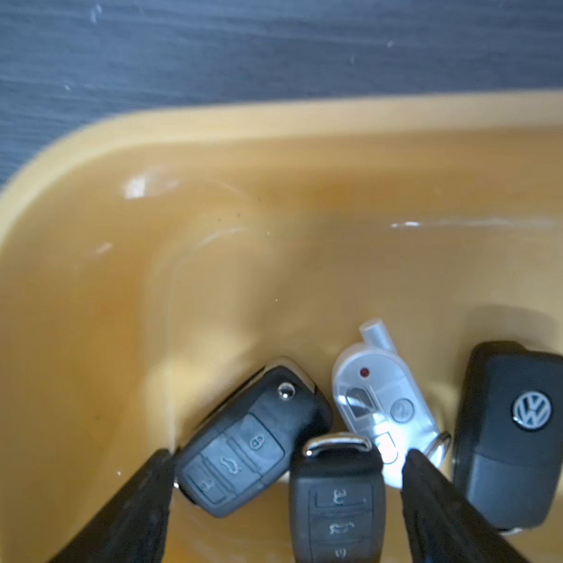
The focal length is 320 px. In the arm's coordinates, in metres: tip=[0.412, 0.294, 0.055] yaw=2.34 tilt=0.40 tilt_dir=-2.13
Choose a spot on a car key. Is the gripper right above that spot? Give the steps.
Car key: pixel (337, 502)
Spot straight below the gripper: (301, 444)
Error right in the image ≈ 0.012 m
Error up in the image ≈ -0.015 m
Image right, in the arm's axes = (cos(yaw), sin(yaw)) = (cos(2.34), sin(2.34)) = (-0.696, 0.718)
Image up, in the arm's axes = (-sin(yaw), cos(yaw)) = (-0.718, -0.696)
Move = error right * image right + error up * image up = 0.012 * (-0.696, 0.718) + (-0.015) * (-0.718, -0.696) = (0.002, 0.019) m
Goal = tip + move = (0.412, 0.294) + (0.002, 0.019) = (0.414, 0.313) m
Distance to move = sqrt(0.002^2 + 0.019^2) = 0.019 m
Lined up (within 0.02 m)? 0.019 < 0.02, so yes
